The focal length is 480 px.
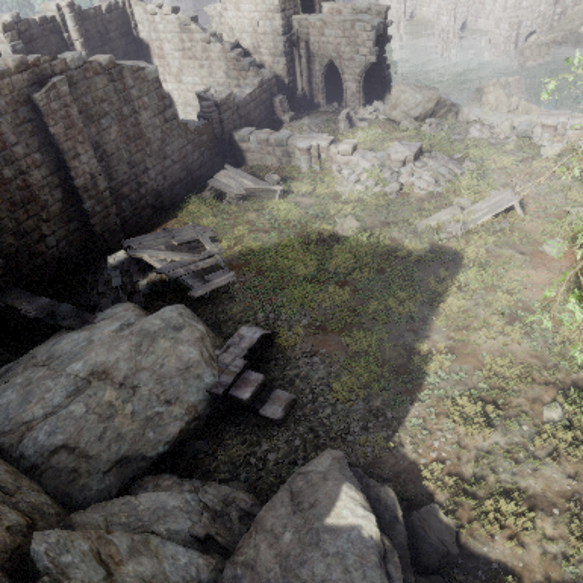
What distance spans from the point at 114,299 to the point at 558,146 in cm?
2068

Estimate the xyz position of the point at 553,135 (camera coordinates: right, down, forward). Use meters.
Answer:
(12.00, -7.10, 22.47)

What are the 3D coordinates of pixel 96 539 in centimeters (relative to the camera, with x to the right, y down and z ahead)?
(-313, 399, 762)

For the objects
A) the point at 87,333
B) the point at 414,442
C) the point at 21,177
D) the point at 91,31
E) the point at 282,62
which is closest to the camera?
the point at 414,442

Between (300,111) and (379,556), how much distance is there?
30.0 metres

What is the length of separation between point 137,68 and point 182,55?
1129 cm

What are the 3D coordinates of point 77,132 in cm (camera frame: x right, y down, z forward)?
(-776, -575, 1789)

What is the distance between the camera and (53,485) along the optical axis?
10.6 metres

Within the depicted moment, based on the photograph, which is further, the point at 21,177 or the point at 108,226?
the point at 108,226

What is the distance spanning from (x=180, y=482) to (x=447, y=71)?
154ft

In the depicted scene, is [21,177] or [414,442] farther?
[21,177]

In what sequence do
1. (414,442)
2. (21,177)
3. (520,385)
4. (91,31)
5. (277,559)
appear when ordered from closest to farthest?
(277,559) → (414,442) → (520,385) → (21,177) → (91,31)

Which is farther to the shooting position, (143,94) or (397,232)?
(143,94)

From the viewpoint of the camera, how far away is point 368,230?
17.3 meters

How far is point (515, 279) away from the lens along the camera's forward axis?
14.7m

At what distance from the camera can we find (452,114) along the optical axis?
1123 inches

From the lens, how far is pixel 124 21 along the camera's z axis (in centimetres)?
3005

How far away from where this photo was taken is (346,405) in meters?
11.8

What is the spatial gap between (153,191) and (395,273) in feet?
40.3

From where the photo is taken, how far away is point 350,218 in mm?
19016

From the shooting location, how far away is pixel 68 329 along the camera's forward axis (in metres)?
14.7

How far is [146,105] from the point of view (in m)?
20.9

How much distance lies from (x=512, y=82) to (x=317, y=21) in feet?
53.0
